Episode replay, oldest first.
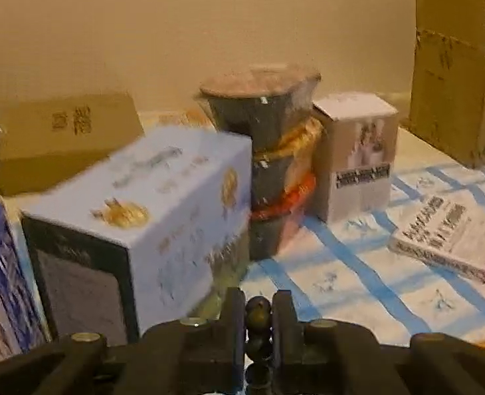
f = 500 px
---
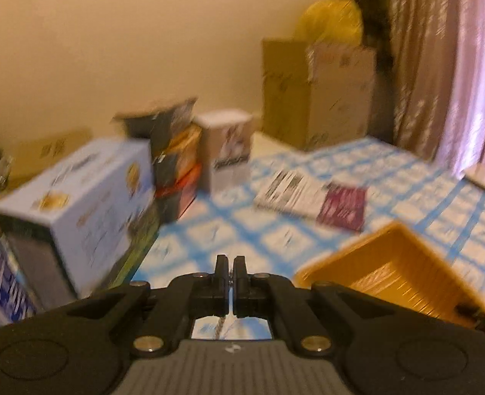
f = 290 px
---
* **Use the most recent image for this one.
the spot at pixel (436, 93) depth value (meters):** 1.455
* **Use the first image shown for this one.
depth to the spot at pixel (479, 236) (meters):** 0.715
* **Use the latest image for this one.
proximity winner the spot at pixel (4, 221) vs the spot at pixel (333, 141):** spot at pixel (4, 221)
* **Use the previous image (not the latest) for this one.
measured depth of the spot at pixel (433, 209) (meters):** 0.790
